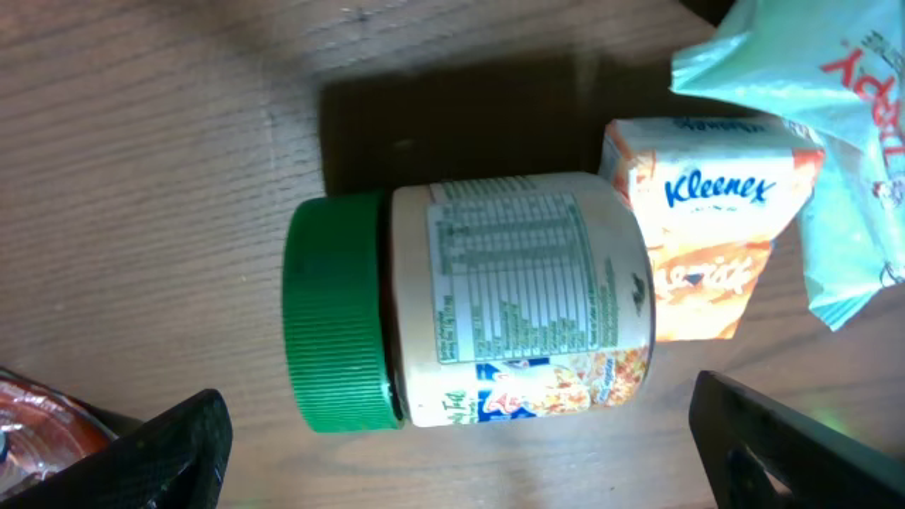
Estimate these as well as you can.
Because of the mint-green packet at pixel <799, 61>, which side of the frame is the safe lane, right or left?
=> left
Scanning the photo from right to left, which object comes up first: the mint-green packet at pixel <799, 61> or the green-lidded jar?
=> the mint-green packet
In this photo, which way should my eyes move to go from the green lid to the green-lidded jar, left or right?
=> right
